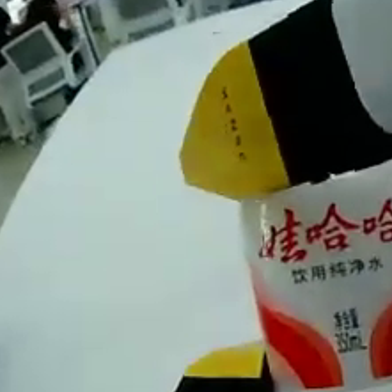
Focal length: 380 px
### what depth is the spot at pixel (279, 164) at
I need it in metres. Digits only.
0.064

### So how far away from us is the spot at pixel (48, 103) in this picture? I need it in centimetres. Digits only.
292.6

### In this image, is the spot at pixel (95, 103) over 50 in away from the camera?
no

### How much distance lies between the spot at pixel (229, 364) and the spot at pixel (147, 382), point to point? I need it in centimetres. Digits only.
16.1

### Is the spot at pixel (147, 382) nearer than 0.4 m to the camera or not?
yes

